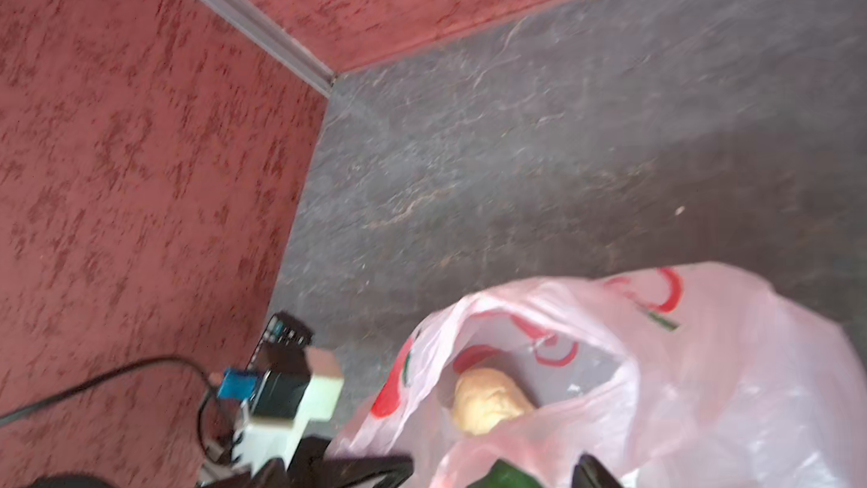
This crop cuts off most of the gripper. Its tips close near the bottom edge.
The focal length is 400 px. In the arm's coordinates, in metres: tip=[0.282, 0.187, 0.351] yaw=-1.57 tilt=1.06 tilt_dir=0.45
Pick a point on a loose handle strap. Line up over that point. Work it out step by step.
Loose handle strap: pixel (503, 449)
Spot straight below the gripper: (668, 458)
Offset right in the image ≈ -0.029 m
Offset up in the image ≈ 0.006 m
Image right, in the arm's axes = (cos(yaw), sin(yaw)) = (cos(-1.57), sin(-1.57)) = (0.001, -1.000)
Image up, in the arm's axes = (-sin(yaw), cos(yaw)) = (1.000, 0.001)
Move = offset right · image right + offset up · image up = -0.029 · (0.001, -1.000) + 0.006 · (1.000, 0.001) = (0.006, 0.029) m
Goal = tip + move = (0.282, 0.187) + (0.006, 0.029) = (0.288, 0.216) m
Length of the move = √(0.006² + 0.029²) = 0.030 m
Lined up to begin with (within 0.02 m)? 0.030 ≥ 0.02, so no
